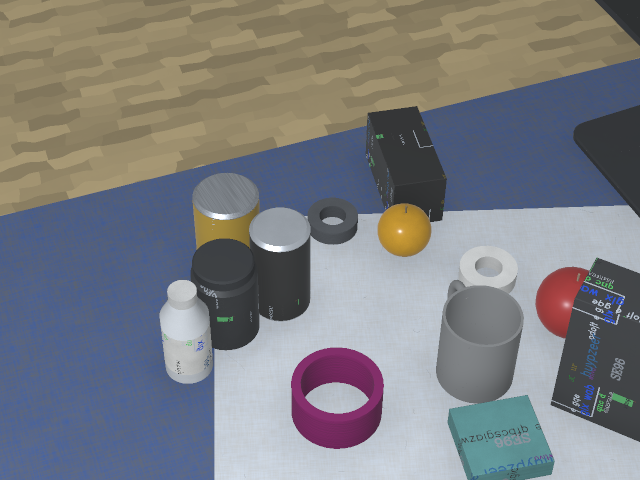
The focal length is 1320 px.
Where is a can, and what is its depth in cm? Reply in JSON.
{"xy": [282, 262], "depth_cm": 140.7}
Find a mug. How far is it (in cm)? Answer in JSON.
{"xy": [483, 325], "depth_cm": 143.6}
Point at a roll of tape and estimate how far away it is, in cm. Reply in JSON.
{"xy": [337, 230], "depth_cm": 155.4}
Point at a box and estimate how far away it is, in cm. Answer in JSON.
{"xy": [405, 161], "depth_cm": 156.1}
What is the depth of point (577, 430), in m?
1.384
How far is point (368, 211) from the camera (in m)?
1.604
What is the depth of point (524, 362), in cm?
144.5
